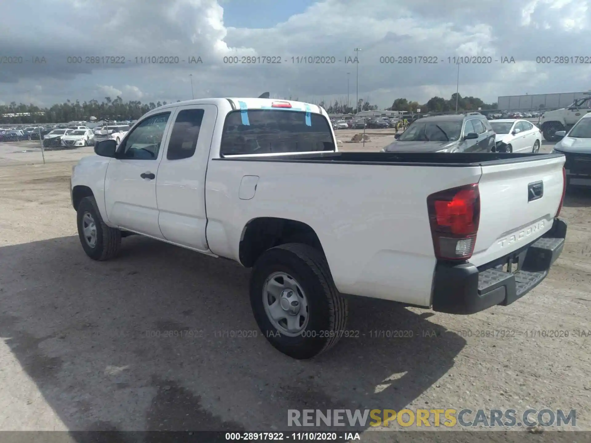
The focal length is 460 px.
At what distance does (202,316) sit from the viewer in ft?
14.6

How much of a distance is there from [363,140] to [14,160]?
1974cm

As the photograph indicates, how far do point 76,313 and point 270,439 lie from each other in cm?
273

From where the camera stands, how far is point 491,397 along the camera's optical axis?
121 inches

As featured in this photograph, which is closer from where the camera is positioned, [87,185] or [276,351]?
[276,351]

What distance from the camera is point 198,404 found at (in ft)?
10.1

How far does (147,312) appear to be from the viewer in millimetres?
4562

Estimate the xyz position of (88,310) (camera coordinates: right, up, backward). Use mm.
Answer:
(-2088, -894, -4621)

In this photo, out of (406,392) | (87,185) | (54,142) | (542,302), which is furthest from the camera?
(54,142)

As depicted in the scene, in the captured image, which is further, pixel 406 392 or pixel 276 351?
pixel 276 351

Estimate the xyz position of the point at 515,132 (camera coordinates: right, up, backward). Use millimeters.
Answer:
(7054, 2844, -14695)

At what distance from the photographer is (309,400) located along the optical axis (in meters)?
3.10

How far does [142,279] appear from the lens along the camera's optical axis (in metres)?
5.46

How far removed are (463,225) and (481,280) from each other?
47 centimetres

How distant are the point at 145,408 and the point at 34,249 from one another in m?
4.85

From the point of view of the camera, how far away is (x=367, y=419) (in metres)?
2.91

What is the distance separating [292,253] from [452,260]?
1.17 meters

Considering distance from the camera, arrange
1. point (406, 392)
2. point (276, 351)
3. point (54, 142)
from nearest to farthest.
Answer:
point (406, 392) → point (276, 351) → point (54, 142)

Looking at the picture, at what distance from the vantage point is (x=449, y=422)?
2.85m

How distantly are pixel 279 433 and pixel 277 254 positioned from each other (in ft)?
4.10

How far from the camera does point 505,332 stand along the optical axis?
3.95m

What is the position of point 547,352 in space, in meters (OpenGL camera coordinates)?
(1.98, -1.03, -3.61)
